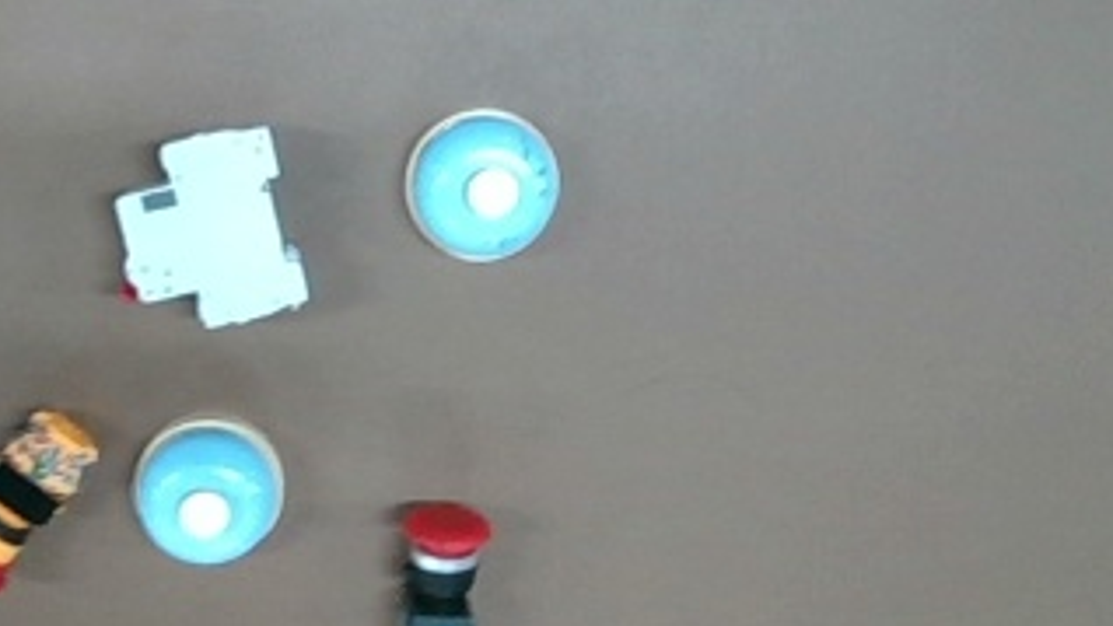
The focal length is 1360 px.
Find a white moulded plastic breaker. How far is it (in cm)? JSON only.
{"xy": [204, 232], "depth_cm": 54.6}
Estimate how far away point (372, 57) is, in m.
0.573
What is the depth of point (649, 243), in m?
0.594
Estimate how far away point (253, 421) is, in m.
0.597
